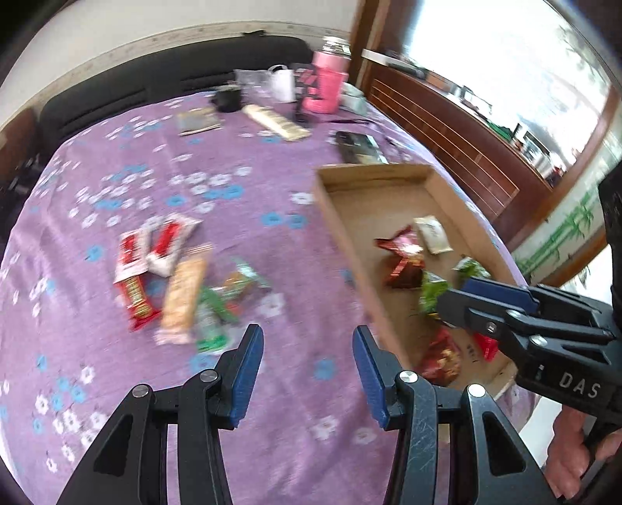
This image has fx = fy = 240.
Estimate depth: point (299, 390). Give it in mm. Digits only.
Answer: 176
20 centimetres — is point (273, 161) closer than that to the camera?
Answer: No
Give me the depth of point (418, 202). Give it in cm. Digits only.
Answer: 31.4
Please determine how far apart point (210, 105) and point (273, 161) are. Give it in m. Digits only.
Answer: 0.287
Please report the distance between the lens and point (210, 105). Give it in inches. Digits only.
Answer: 16.4
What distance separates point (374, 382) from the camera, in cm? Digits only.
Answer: 7.8
